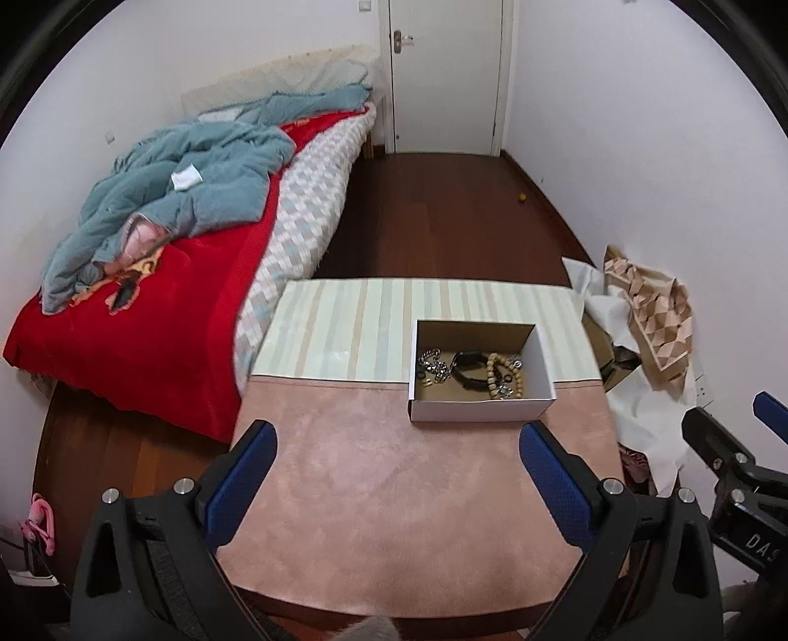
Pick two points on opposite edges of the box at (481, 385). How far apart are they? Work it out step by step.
Physical size ~ 13.8 cm
Opposite edges: (481, 422), (483, 322)
Size in the image = sqrt((483 - 481)**2 + (422 - 322)**2) = 100 px
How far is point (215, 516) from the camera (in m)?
0.06
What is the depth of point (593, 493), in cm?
6.3
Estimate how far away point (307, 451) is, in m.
0.37
